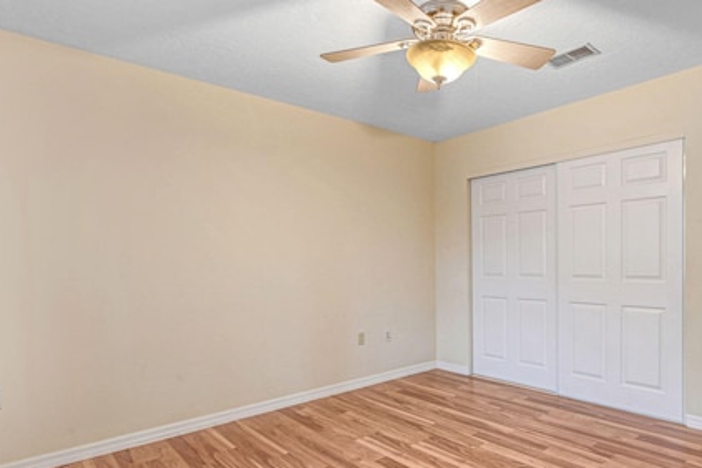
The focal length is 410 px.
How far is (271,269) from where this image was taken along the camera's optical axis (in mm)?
3440

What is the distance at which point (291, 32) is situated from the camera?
250cm

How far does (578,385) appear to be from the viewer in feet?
10.4

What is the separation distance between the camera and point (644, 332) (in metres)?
2.80

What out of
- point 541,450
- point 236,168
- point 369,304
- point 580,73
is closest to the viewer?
point 541,450

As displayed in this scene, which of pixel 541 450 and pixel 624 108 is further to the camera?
pixel 624 108

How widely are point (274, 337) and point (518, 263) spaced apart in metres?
2.30

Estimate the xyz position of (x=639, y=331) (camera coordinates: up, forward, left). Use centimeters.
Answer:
(-74, 283, -220)

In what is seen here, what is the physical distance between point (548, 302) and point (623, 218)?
0.94 meters

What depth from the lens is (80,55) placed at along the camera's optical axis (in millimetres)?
2862

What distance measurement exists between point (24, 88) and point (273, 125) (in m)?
1.48

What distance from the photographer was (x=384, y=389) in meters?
3.73

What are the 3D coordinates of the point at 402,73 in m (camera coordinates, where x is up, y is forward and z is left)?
(1.08, 2.93, -0.38)

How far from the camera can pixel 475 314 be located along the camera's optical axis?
4115 millimetres

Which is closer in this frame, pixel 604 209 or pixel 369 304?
pixel 604 209

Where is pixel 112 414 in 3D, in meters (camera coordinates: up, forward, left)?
(-1.16, 2.74, 1.49)

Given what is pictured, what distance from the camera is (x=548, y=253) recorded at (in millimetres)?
3498

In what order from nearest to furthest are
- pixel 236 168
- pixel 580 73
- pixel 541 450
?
pixel 541 450 → pixel 580 73 → pixel 236 168

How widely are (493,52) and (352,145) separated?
207 centimetres

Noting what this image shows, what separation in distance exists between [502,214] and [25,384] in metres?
3.75

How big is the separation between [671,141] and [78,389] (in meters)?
4.24

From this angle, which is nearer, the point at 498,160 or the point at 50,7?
the point at 50,7

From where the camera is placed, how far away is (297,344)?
351cm
